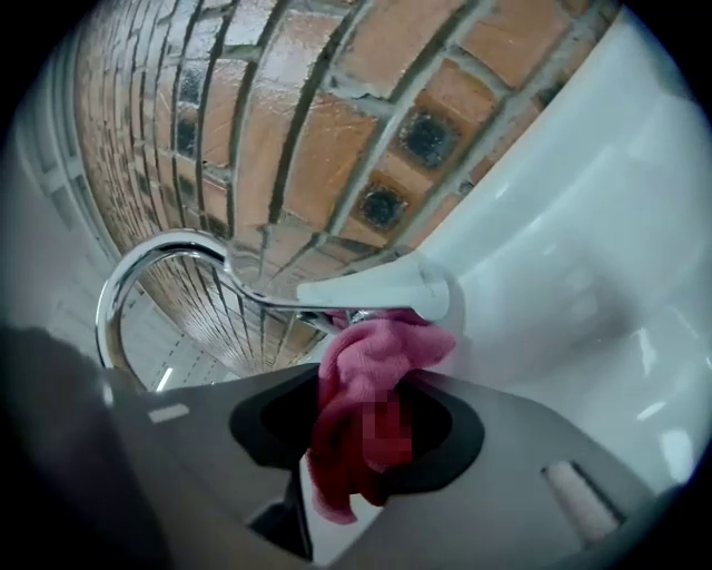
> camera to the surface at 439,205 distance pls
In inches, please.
Maybe 4.8 in.
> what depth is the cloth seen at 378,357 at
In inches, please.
3.2 in.
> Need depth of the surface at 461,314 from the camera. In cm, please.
It's 11.4 cm away.
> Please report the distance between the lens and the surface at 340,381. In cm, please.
I'd estimate 7.8 cm.
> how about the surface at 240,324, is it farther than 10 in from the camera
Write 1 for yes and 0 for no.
1
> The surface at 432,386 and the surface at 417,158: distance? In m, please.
They're about 0.141 m apart.
